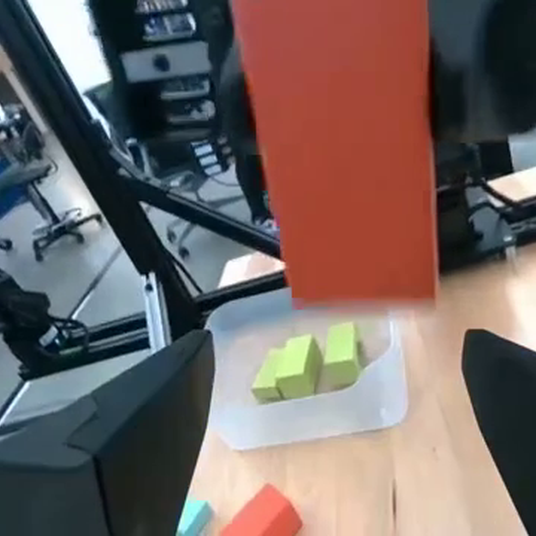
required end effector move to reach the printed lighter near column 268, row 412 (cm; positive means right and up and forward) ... No printed lighter in view
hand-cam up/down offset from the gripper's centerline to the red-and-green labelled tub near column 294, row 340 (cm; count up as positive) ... Not found
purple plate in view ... No
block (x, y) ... column 340, row 149
